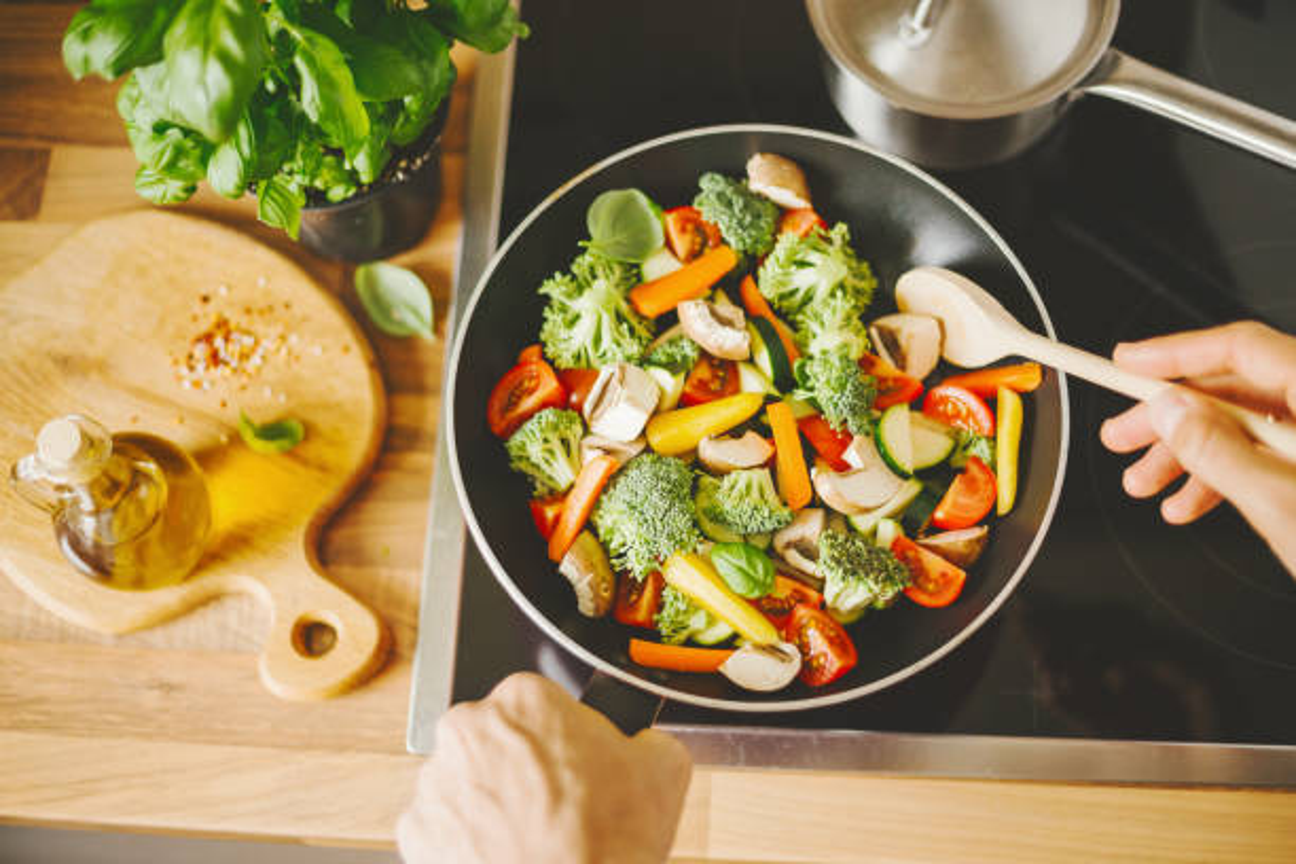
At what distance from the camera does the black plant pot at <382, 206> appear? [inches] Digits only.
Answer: 22.6
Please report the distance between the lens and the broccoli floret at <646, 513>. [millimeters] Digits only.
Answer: 531
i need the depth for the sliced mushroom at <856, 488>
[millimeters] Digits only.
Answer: 557
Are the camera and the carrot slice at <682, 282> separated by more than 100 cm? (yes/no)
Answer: no
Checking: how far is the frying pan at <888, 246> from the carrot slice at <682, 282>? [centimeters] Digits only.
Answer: 10.9
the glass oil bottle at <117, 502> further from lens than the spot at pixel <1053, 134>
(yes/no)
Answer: no
